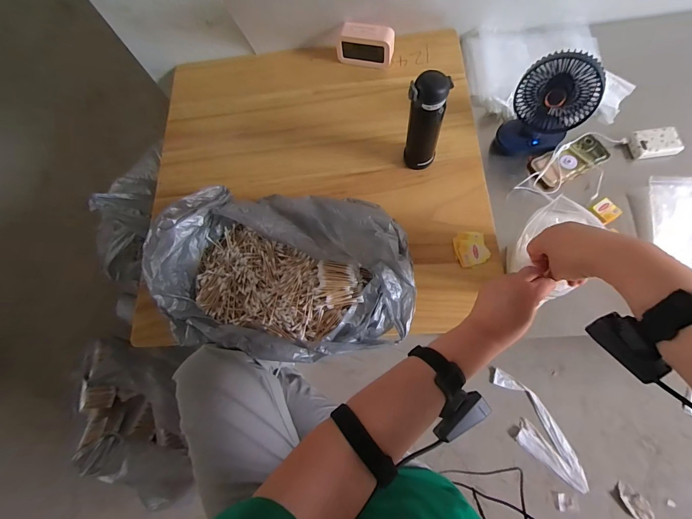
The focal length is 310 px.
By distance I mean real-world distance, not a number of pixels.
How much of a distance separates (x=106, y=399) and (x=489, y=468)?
1.164m

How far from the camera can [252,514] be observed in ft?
0.798

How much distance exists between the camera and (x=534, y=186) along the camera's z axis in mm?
689

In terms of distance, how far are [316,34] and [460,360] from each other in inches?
33.21

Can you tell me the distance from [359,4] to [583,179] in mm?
658

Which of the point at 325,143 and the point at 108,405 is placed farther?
the point at 108,405

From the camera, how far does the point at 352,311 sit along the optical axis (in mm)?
595

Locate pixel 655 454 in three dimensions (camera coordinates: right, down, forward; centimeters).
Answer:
(88.7, 55.7, 89.9)

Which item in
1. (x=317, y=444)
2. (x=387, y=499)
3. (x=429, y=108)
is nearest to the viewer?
(x=317, y=444)

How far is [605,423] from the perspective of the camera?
938mm

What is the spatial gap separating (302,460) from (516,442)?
94.5 cm

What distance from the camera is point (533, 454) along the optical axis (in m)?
0.944

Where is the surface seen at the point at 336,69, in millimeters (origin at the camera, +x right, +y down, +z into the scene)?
(-25, -494, 815)

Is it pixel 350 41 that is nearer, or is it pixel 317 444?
pixel 317 444

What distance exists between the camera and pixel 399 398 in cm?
33.6

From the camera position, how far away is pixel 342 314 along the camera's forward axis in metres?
0.604

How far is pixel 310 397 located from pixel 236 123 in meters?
0.670

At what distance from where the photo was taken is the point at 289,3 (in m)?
0.731

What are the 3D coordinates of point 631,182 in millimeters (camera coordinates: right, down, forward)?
(650, -175, 715)

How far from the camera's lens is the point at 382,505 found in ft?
1.313

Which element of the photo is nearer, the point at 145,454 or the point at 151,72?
the point at 145,454

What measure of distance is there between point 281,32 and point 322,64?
12.1 cm

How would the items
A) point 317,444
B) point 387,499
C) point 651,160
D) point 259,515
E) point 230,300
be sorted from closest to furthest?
point 259,515 < point 317,444 < point 387,499 < point 230,300 < point 651,160
